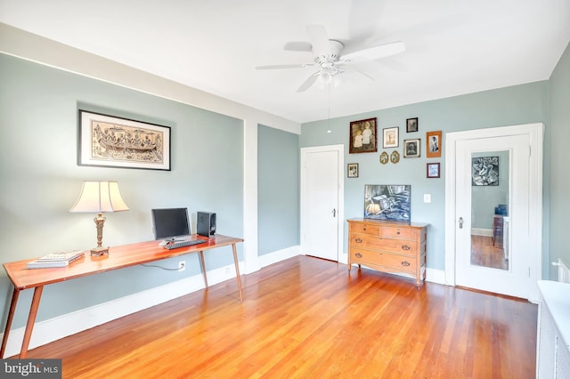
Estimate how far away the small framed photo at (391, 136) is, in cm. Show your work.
Opposite edges: (390, 127), (390, 148)
Real size ≈ 31.8 cm
Size in pixels = 148 - 127 = 21 px
Focal length ≈ 260 px
Distance from the camera = focal length * real size / size in pixels = 260 * 31.8 / 21 = 393.7 cm
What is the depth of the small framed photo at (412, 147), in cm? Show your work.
Opposite edges: (411, 138), (411, 158)
Real size ≈ 28.0 cm
Size in pixels = 158 - 138 = 20 px
Distance from the camera = focal length * real size / size in pixels = 260 * 28.0 / 20 = 364.0 cm
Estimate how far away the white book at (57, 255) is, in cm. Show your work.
Opposite edges: (37, 258), (83, 254)
Real size ≈ 36.0 cm
Size in pixels = sqrt((83 - 37)^2 + (258 - 254)^2) = 46 px
Distance from the camera = focal length * real size / size in pixels = 260 * 36.0 / 46 = 203.5 cm
